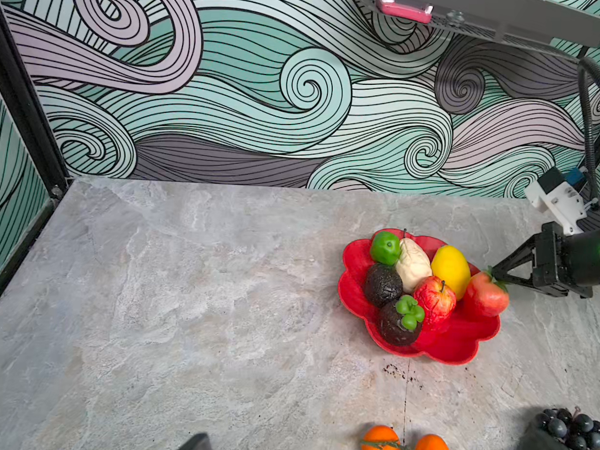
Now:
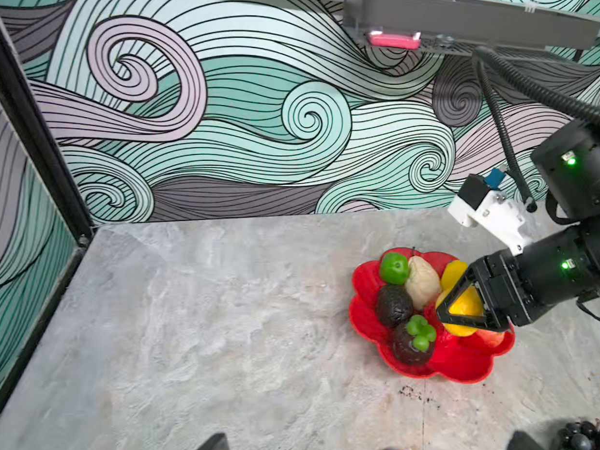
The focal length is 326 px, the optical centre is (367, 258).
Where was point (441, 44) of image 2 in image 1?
[451, 23]
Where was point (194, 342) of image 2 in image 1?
[174, 305]
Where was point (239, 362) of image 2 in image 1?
[221, 329]
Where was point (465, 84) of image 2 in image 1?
[468, 71]
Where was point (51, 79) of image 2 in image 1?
[29, 8]
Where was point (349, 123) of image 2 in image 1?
[349, 97]
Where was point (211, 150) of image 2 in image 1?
[202, 109]
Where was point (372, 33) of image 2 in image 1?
[384, 0]
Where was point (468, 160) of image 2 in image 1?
[464, 149]
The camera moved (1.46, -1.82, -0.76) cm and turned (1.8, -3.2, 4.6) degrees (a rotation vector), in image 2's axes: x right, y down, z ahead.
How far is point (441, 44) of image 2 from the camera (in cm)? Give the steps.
In image 1: (451, 23)
Lens distortion: small, but non-square pixels can throw off triangulation
Depth ≈ 48.6 cm
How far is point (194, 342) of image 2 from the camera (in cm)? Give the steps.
In image 1: (174, 305)
Lens distortion: small, but non-square pixels can throw off triangulation
Depth ≈ 46.3 cm
